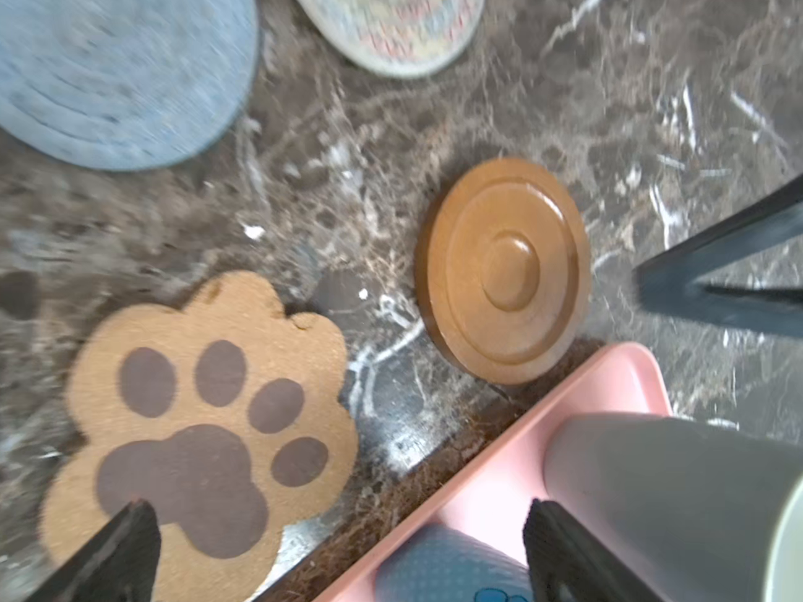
(1) Does the end effector have to travel left to line up with the round brown wooden coaster at column 504, row 270?
Solution: nope
(2) How would you describe where the round blue-grey coaster at column 83, row 33 is, relative to the fingers, on all three gripper axes (meters)? Answer in a sentence.
Solution: Using the gripper's own axes, the move from the fingertips to the round blue-grey coaster at column 83, row 33 is 0.088 meters left, 0.097 meters up and 0.106 meters forward.
(3) How far does the hand need to go straight ahead to be even with the paw-shaped cork coaster at column 205, row 463 (meters)? Answer in a sentence.
Solution: Along the gripper's pointing direction, the paw-shaped cork coaster at column 205, row 463 lies ahead of the fingertips by 0.057 meters.
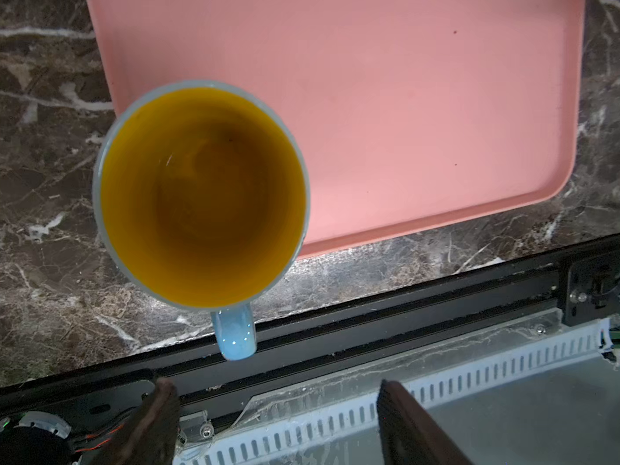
(4) Does the end effector have to travel left to line up with the tray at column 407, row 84?
Solution: nope
(5) How would you describe where the blue cup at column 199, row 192 is, relative to the fingers, on all three gripper axes (meters)? Answer in a sentence.
Solution: Using the gripper's own axes, the move from the fingertips to the blue cup is 0.056 meters left, 0.014 meters up and 0.149 meters forward.
(6) How far does the hand need to go straight ahead to be even with the tray (meters)? Answer in a sentence.
Solution: Along the gripper's pointing direction, the tray lies ahead of the fingertips by 0.203 meters.
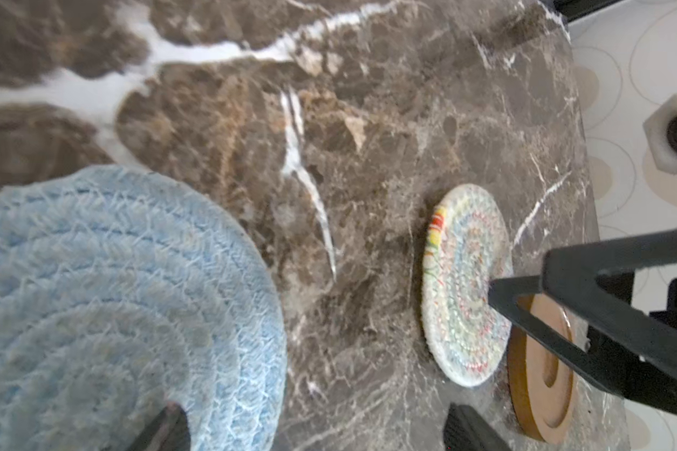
(7) Does the end effector have to travel left to line up with the blue-grey woven coaster at column 28, row 334?
Solution: yep
